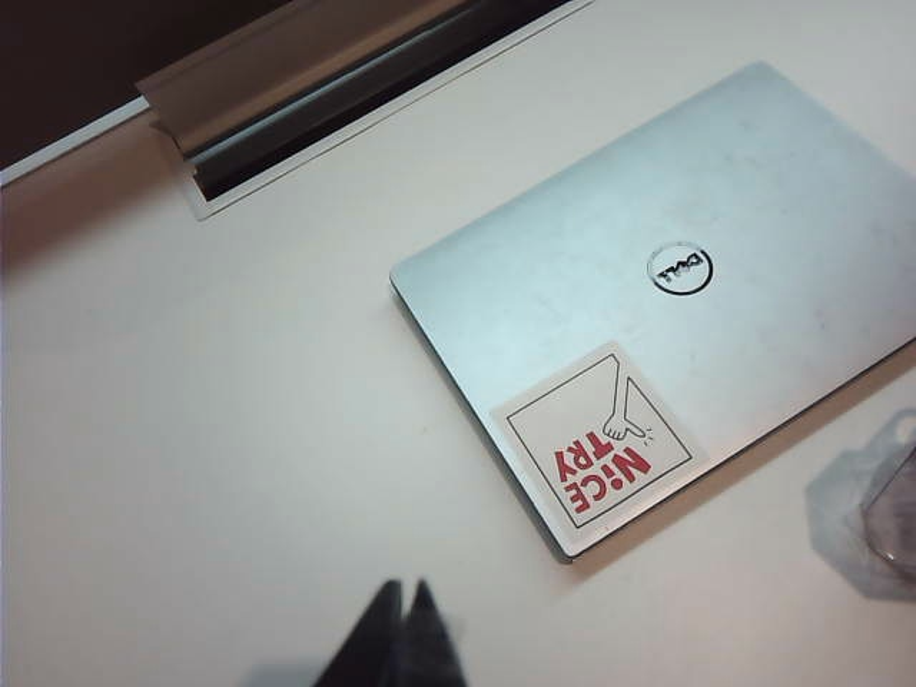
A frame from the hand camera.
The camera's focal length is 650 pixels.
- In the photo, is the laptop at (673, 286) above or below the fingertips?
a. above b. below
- a. above
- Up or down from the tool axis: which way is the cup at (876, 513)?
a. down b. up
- a. down
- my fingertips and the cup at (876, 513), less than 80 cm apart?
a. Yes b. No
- a. Yes
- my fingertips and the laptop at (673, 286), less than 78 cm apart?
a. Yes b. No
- a. Yes
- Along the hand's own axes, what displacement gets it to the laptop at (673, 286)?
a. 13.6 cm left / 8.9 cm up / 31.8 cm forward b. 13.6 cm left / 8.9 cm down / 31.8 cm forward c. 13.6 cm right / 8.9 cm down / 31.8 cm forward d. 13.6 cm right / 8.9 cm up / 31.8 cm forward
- c. 13.6 cm right / 8.9 cm down / 31.8 cm forward
